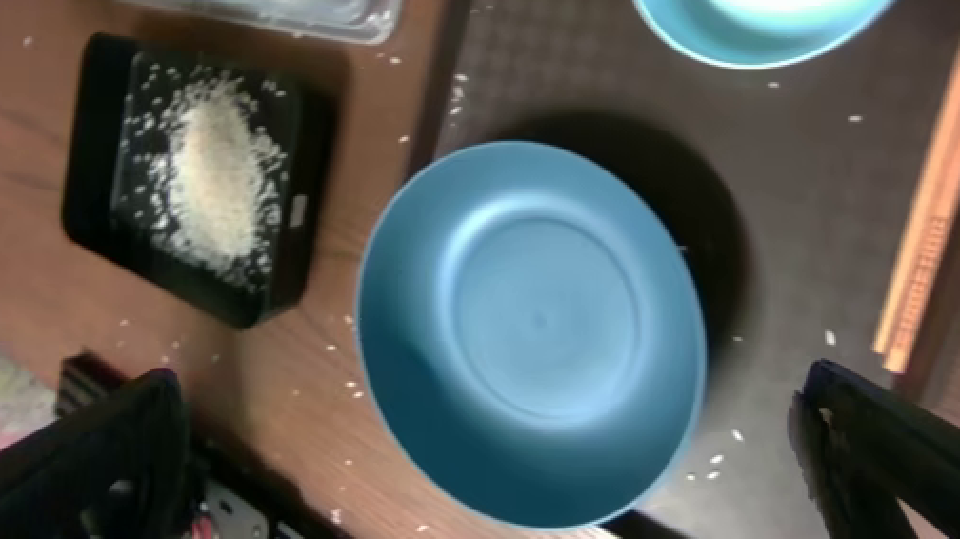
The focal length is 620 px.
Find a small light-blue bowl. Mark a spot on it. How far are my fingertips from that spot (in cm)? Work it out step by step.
Where the fingertips would meet: pixel (478, 420), depth ≈ 9.5 cm
Small light-blue bowl: pixel (534, 330), depth ≈ 37.0 cm
Forward = object depth - fingertip depth = 37.0 - 9.5 = 27.5 cm
Right of the fingertips ≈ 3.3 cm
Down from the fingertips ≈ 4.7 cm
Distance = sqrt(forward^2 + right^2 + down^2) = sqrt(27.5^2 + 3.3^2 + 4.7^2) = 28.1 cm
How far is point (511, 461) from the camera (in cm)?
35.7
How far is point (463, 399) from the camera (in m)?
0.387
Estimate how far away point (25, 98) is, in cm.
66.6
